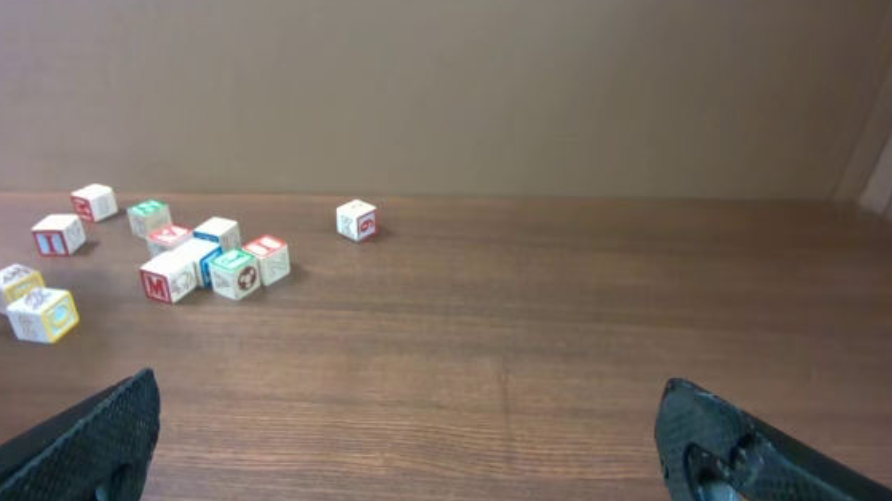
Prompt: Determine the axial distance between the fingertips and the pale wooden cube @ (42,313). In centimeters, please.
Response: Looking down the gripper's axis, the fingertips are behind the pale wooden cube @ (42,313) by 23.6cm.

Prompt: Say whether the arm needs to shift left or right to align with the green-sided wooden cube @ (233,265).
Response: With the gripper as reference, the green-sided wooden cube @ (233,265) sits to the left.

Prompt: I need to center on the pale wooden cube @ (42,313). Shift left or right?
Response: Horizontally, the pale wooden cube @ (42,313) is offset from the gripper to the left.

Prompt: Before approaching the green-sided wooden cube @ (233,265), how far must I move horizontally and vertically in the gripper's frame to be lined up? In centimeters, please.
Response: To center the green-sided wooden cube @ (233,265) on the tool axis, the gripper moves 14.7cm to the left and 14.6cm down.

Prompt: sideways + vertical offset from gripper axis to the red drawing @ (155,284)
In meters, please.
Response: To line the gripper up with the red drawing @ (155,284) in its own frame, it should move 0.212m to the left and 0.160m down.

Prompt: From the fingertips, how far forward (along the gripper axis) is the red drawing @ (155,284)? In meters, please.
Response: Moving straight along its axis, the tool tip reaches the level of the red drawing @ (155,284) after 0.291m.

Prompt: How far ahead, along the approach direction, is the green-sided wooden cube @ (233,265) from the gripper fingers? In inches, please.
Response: The along-axis distance from the fingertips to the green-sided wooden cube @ (233,265) works out to 11.8in.

